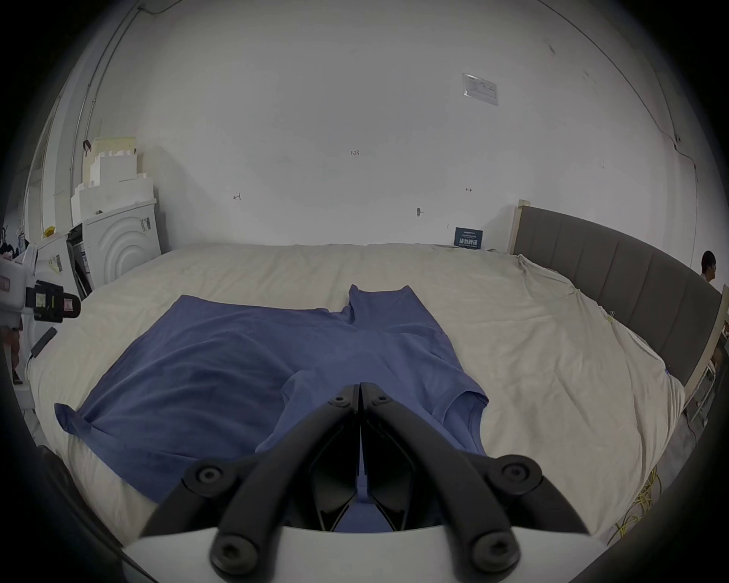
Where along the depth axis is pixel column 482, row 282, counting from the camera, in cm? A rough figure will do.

63 centimeters

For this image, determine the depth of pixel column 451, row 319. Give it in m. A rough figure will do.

0.45 meters

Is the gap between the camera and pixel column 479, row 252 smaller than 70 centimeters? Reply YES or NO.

NO

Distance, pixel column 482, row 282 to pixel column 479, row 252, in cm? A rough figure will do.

44 centimeters

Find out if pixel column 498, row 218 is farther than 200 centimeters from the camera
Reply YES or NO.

NO

